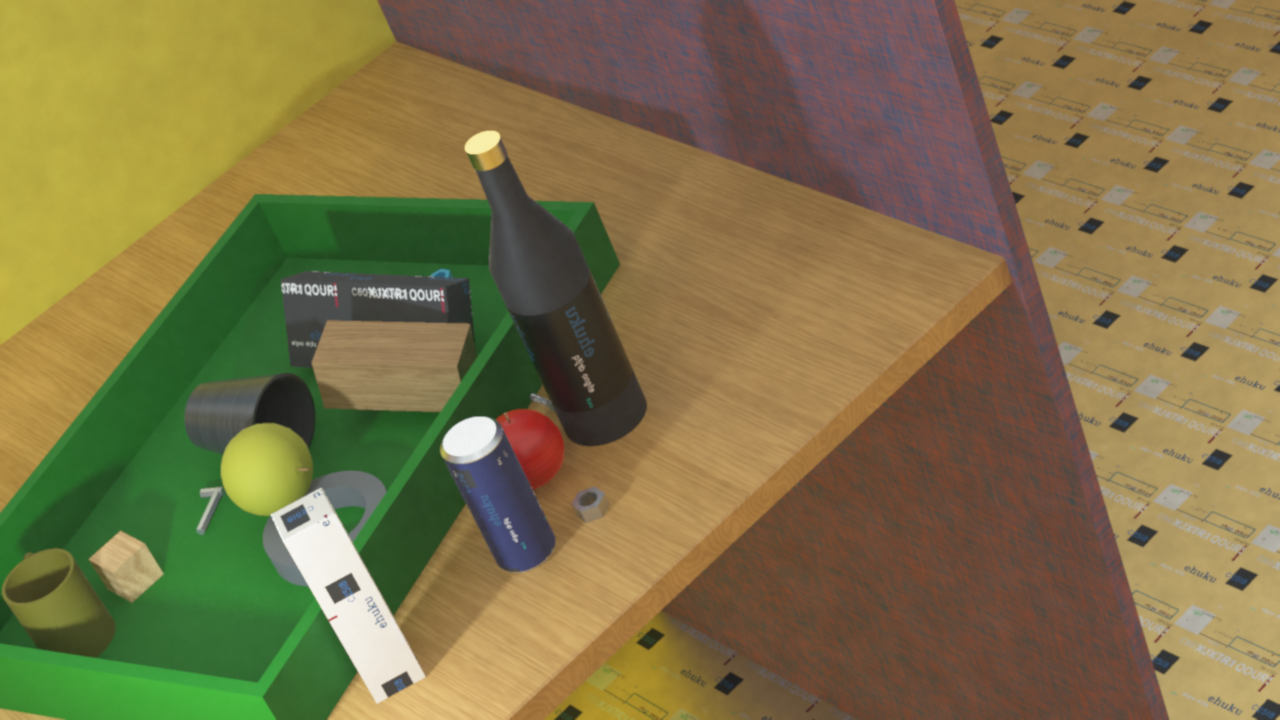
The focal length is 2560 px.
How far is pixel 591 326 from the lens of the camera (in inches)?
83.81

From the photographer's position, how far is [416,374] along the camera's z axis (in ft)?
7.358

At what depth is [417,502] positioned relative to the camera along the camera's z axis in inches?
84.05

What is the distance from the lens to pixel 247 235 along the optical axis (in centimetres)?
252.5

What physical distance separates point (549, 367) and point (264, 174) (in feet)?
2.275

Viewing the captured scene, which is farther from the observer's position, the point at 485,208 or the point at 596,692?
the point at 596,692

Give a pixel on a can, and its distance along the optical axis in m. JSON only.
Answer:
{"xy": [498, 494], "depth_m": 2.046}

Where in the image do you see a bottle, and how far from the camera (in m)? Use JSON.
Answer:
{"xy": [556, 306], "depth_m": 2.102}

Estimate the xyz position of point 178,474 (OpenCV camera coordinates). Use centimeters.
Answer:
(-42.5, 10.5, 235.9)

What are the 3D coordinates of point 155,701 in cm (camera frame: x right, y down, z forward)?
(-38.9, 27.4, 205.8)

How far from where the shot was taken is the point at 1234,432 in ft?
10.828

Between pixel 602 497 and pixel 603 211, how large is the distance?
0.428 metres

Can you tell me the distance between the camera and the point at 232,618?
7.139 ft

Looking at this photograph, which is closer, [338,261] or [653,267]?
[653,267]

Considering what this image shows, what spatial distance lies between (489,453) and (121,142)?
81.9 cm

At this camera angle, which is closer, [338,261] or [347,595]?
[347,595]

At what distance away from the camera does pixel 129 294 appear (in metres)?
2.631

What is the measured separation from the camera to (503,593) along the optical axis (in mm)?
2091

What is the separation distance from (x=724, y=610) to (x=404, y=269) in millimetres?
905
